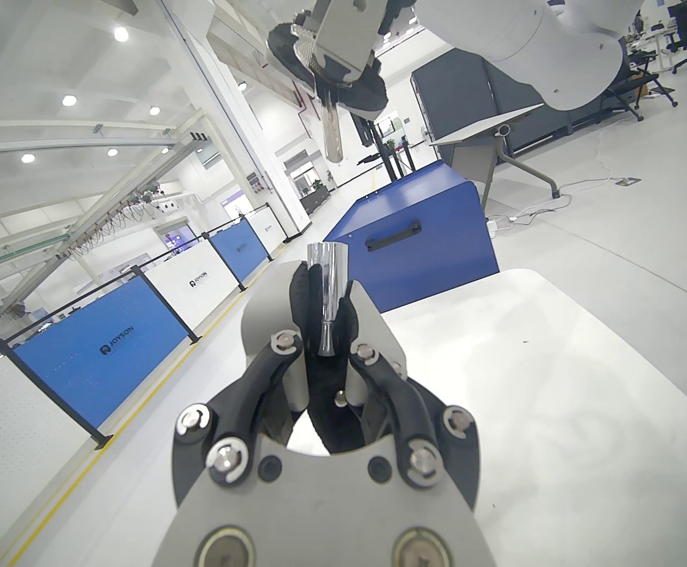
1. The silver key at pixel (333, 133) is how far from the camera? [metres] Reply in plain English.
About 0.10 meters from the camera.
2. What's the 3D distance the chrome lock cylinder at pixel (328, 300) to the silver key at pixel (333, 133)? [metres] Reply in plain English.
Around 0.07 meters.
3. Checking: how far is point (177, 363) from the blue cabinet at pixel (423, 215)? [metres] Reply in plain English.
They're about 3.41 meters apart.
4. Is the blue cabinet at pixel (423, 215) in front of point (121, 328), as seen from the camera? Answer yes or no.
yes
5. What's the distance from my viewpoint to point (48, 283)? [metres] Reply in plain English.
Estimated at 4.71 meters.
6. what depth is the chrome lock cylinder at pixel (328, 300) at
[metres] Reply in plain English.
The camera is 0.12 meters from the chrome lock cylinder at pixel (328, 300).
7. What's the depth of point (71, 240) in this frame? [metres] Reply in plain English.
Maybe 5.09 meters.
